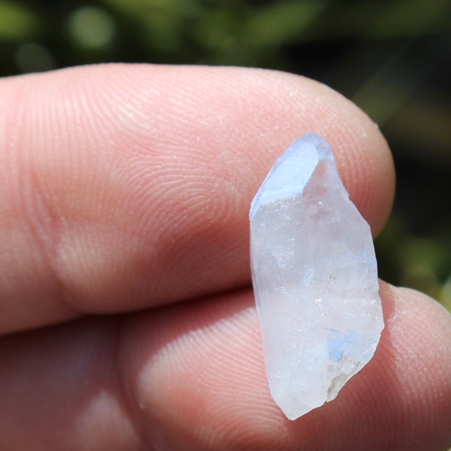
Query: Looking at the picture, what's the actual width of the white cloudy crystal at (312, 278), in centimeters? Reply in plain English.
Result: Width-wise, the white cloudy crystal at (312, 278) comes in at 0.9 centimeters.
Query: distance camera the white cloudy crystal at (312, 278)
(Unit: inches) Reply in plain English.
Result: Seen from the camera, the white cloudy crystal at (312, 278) lies at a depth of 3.2 inches.
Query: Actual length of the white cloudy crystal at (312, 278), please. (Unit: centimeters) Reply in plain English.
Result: The longest side of the white cloudy crystal at (312, 278) is approximately 2.1 centimeters.
